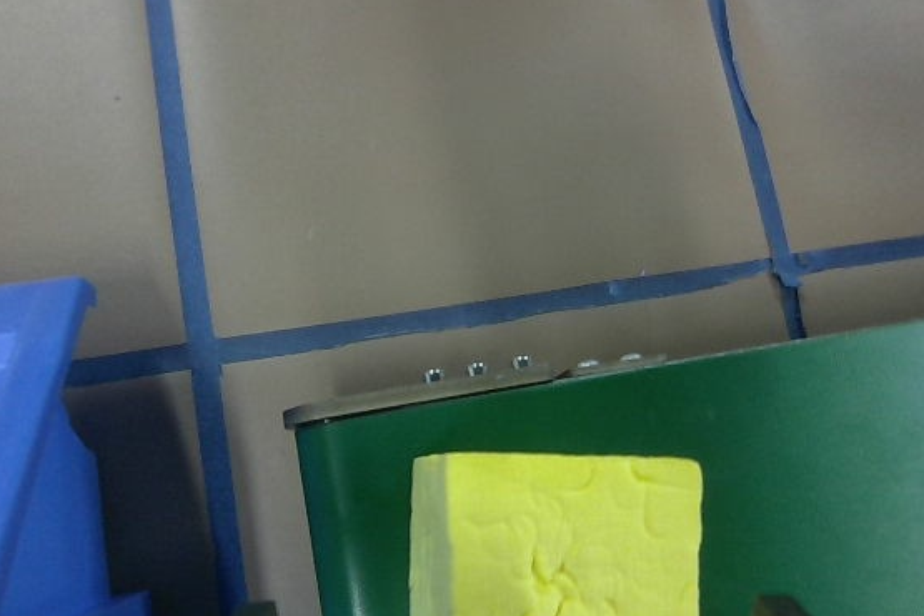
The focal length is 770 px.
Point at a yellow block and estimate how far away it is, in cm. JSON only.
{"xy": [556, 563], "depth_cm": 17.1}
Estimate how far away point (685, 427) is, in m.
0.234
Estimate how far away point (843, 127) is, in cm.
34.4
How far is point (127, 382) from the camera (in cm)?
28.3
